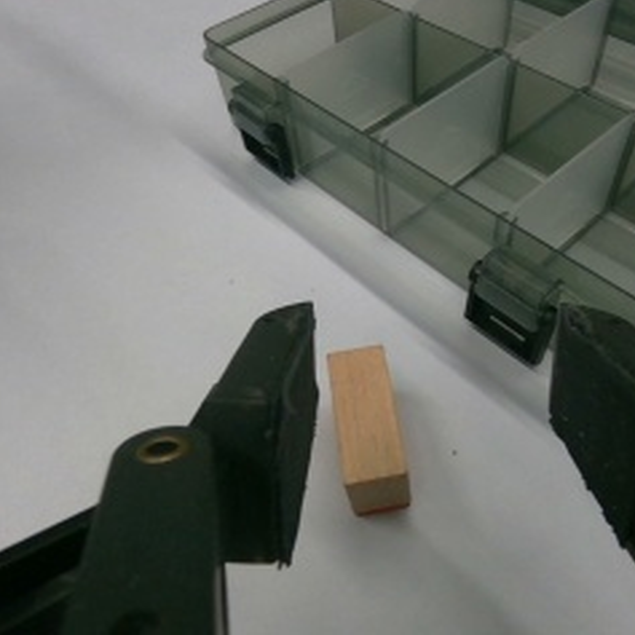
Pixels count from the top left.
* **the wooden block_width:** 0.6 in.
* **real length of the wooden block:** 1.5 in.
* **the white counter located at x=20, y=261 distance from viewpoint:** 8.1 in.
